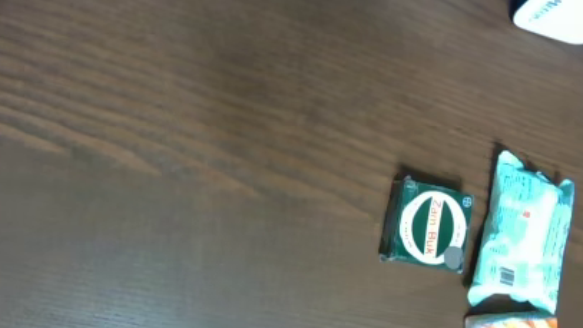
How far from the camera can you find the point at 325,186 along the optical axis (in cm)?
36.2

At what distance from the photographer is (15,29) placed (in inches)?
13.54

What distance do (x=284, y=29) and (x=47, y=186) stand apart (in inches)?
7.97

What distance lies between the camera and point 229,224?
0.348 m

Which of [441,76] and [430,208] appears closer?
[430,208]

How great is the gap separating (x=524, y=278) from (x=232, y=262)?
0.230 m

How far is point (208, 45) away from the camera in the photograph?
363mm

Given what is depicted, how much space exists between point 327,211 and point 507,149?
6.81 inches

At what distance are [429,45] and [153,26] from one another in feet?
0.713

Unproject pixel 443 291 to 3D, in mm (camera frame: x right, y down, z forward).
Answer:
(125, 105, 366)

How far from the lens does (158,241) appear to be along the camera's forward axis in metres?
0.339

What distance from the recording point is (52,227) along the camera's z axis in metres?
0.330

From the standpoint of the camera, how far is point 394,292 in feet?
1.181

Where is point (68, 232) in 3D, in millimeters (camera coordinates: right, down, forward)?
(-149, 47, 331)

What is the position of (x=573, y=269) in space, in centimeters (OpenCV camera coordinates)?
(25.6, 9.6, 38.8)

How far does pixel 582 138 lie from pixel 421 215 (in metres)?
0.192

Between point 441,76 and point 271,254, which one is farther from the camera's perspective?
point 441,76

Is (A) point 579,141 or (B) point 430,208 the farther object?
(A) point 579,141

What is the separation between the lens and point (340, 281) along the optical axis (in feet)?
1.163

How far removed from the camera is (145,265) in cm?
33.5

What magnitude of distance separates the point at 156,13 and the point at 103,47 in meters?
0.045
